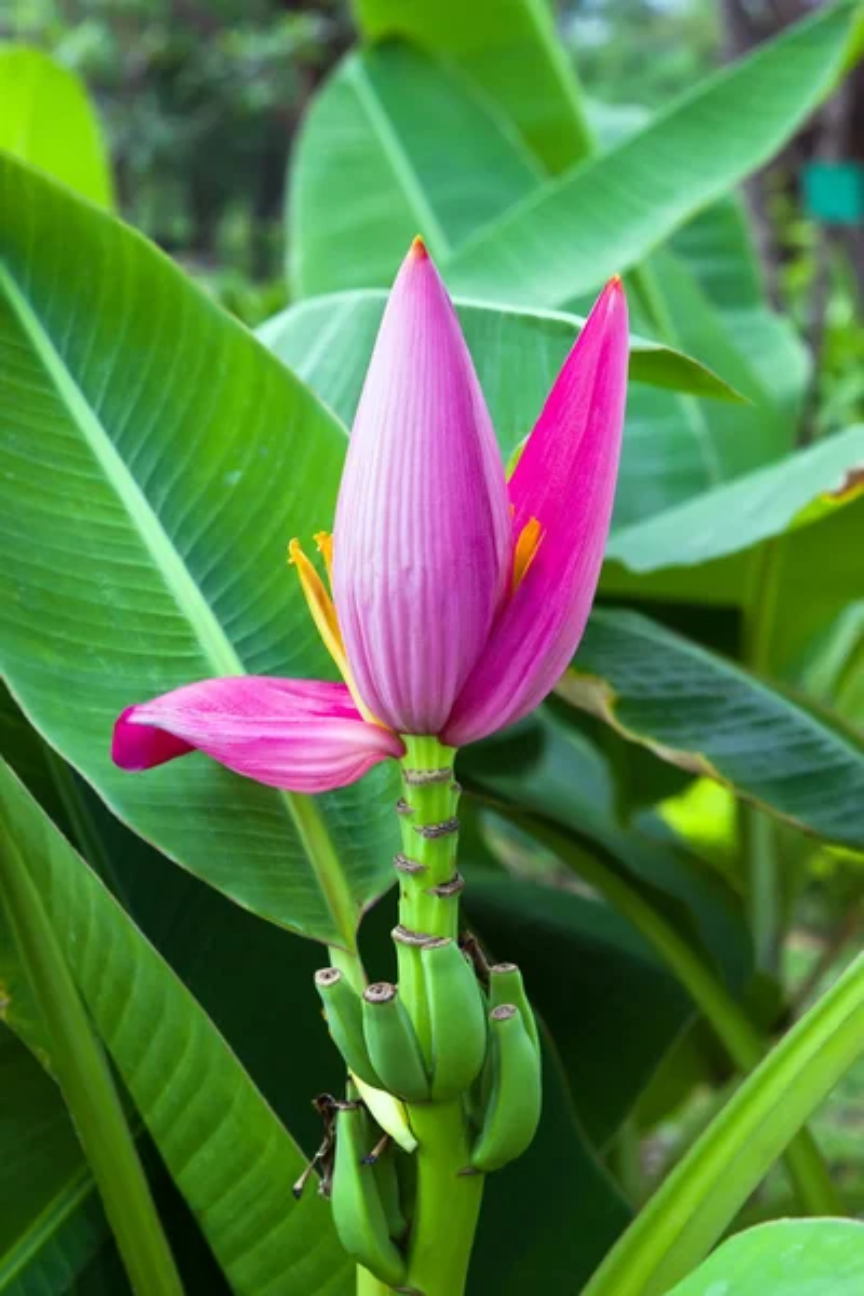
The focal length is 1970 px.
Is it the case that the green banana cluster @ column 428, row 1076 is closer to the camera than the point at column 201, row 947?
yes
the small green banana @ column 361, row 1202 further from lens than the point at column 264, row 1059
no
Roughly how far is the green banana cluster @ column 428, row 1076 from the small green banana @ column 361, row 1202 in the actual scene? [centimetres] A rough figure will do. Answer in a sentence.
A straight line from the green banana cluster @ column 428, row 1076 to the small green banana @ column 361, row 1202 would be 5 cm long.
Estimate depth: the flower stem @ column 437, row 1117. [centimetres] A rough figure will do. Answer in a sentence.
The camera sees the flower stem @ column 437, row 1117 at a depth of 60 cm.
